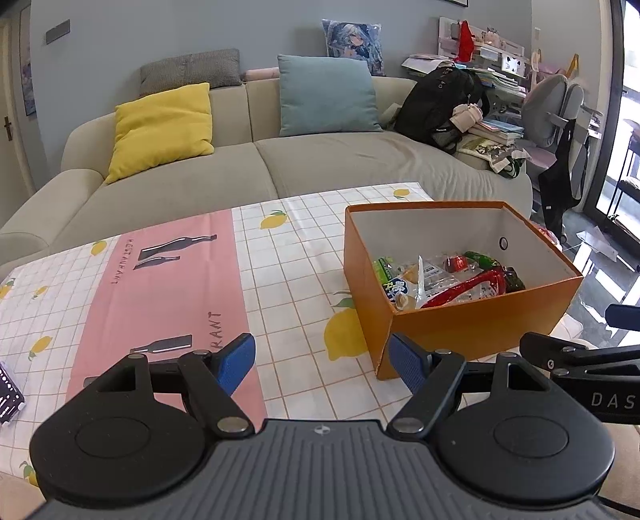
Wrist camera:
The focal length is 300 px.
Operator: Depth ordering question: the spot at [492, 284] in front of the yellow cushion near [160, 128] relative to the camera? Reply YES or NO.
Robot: YES
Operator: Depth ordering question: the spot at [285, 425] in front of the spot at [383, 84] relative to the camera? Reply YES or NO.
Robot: YES
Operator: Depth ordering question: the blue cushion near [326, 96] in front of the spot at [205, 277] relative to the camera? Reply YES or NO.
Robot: NO
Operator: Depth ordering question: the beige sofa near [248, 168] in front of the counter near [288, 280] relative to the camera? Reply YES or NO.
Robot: NO
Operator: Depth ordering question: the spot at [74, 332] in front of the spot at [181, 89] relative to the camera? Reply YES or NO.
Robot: YES
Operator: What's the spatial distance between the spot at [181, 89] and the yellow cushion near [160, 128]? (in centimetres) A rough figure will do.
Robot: 21 cm
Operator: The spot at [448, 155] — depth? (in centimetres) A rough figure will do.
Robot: 101 cm
